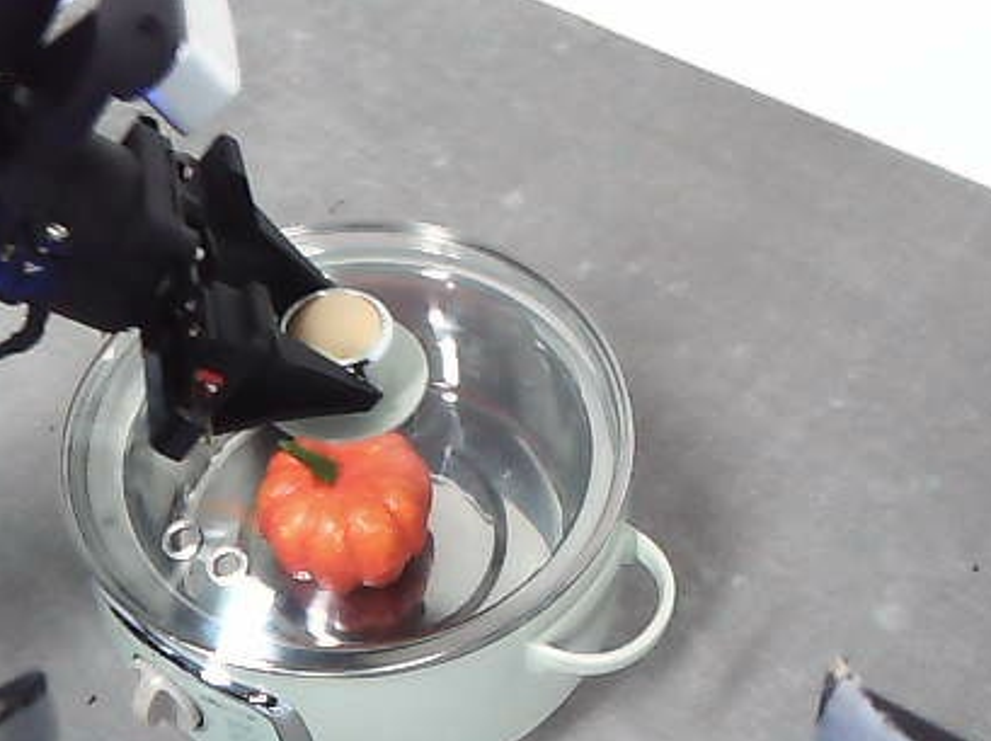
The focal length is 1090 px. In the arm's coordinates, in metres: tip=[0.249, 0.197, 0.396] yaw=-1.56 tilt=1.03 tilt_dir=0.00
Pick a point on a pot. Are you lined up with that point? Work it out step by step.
Pot: at (401, 715)
Going straight down, the gripper lands: below the image
Gap right in the image ≈ -0.009 m
Gap up in the image ≈ 0.133 m
Image right, in the arm's axes = (cos(yaw), sin(yaw)) = (cos(-1.56), sin(-1.56)) = (0.011, -1.000)
Image up, in the arm's axes = (-sin(yaw), cos(yaw)) = (1.000, 0.011)
Move = gap right * image right + gap up * image up = -0.009 * (0.011, -1.000) + 0.133 * (1.000, 0.011) = (0.133, 0.010) m
Target = tip + move = (0.249, 0.197) + (0.133, 0.010) = (0.382, 0.207) m
Distance to move = sqrt(0.133^2 + 0.010^2) = 0.133 m
Lined up (within 0.02 m)? 0.133 >= 0.02, so no
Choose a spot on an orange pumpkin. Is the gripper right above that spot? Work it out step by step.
Orange pumpkin: at (345, 512)
Going straight down, the gripper lands: below the image
Gap right in the image ≈ -0.036 m
Gap up in the image ≈ 0.226 m
Image right, in the arm's axes = (cos(yaw), sin(yaw)) = (cos(-1.56), sin(-1.56)) = (0.011, -1.000)
Image up, in the arm's axes = (-sin(yaw), cos(yaw)) = (1.000, 0.011)
Move = gap right * image right + gap up * image up = -0.036 * (0.011, -1.000) + 0.226 * (1.000, 0.011) = (0.226, 0.038) m
Target = tip + move = (0.249, 0.197) + (0.226, 0.038) = (0.475, 0.235) m
Distance to move = sqrt(0.226^2 + 0.038^2) = 0.229 m
Lined up (within 0.02 m)? 0.229 >= 0.02, so no
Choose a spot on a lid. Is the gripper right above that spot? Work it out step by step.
Lid: at (519, 398)
Going straight down, the gripper lands: below the image
Gap right in the image ≈ 0.045 m
Gap up in the image ≈ 0.304 m
Image right, in the arm's axes = (cos(yaw), sin(yaw)) = (cos(-1.56), sin(-1.56)) = (0.011, -1.000)
Image up, in the arm's axes = (-sin(yaw), cos(yaw)) = (1.000, 0.011)
Move = gap right * image right + gap up * image up = 0.045 * (0.011, -1.000) + 0.304 * (1.000, 0.011) = (0.304, -0.042) m
Target = tip + move = (0.249, 0.197) + (0.304, -0.042) = (0.553, 0.155) m
Distance to move = sqrt(0.304^2 + (-0.042)^2) = 0.307 m
Lined up (within 0.02 m)? 0.307 >= 0.02, so no
